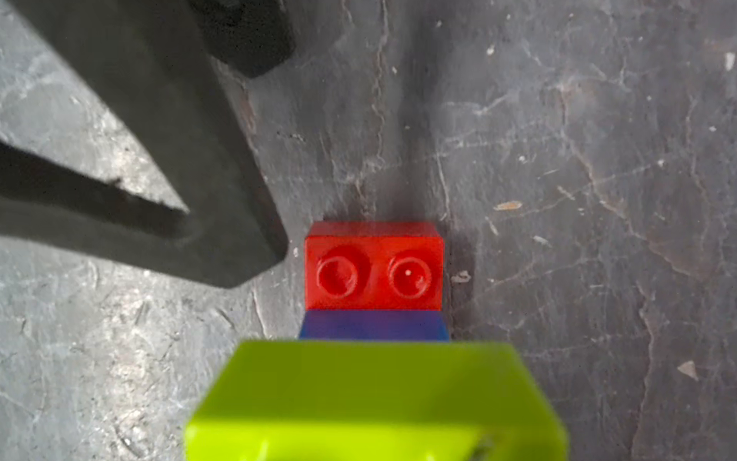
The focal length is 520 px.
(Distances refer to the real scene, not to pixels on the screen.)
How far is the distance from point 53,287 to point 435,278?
0.338ft

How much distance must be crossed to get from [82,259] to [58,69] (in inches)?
1.82

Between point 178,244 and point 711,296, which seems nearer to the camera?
point 178,244

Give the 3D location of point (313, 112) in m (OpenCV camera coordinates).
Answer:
(-0.015, -0.028, 0.138)

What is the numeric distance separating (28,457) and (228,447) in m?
0.126

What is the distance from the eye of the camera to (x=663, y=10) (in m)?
0.138

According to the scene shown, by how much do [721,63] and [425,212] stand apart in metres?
0.084

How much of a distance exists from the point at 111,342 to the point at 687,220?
6.25 inches

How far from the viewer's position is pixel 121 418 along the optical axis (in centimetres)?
14.0

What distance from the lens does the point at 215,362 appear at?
0.458 ft

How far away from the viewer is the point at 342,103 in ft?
0.452

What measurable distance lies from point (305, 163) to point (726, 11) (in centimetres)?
11.4

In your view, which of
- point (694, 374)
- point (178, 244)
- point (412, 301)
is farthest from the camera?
point (694, 374)

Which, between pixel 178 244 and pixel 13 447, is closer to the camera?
pixel 178 244

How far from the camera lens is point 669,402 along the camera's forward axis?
14.1 cm

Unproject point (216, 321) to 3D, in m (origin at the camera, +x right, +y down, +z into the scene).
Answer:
(-0.042, 0.023, 0.139)

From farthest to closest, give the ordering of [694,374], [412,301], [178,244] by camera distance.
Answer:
[694,374]
[412,301]
[178,244]

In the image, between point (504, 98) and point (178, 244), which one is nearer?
point (178, 244)

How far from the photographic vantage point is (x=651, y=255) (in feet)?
0.459

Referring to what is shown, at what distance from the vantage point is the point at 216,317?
0.139m

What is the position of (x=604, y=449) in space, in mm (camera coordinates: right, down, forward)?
(66, 58, 142)

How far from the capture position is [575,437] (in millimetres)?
141

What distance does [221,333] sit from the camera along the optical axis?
139 millimetres
